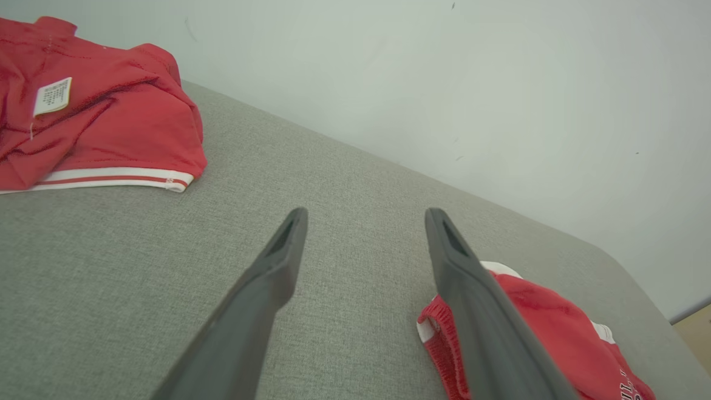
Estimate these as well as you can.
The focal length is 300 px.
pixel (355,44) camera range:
0.512 metres
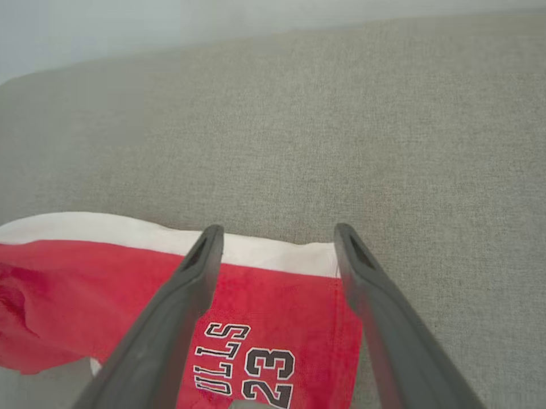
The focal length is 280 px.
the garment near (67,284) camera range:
0.195 metres
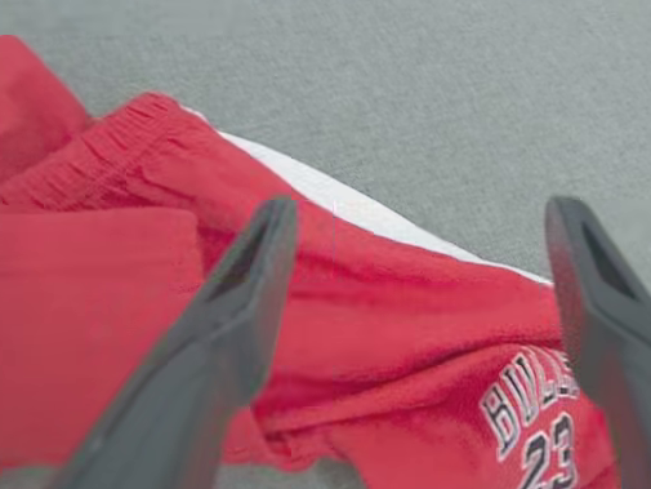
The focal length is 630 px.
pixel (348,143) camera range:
0.302 metres
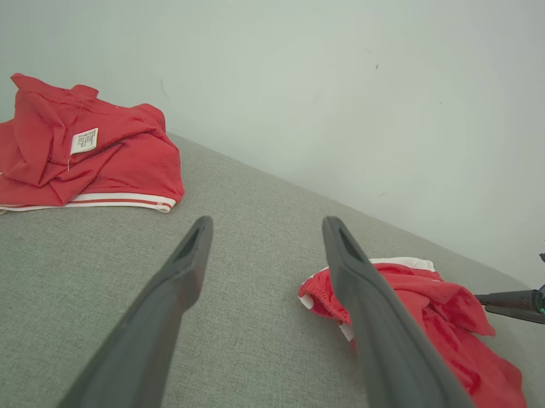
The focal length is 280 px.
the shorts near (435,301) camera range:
0.306 metres
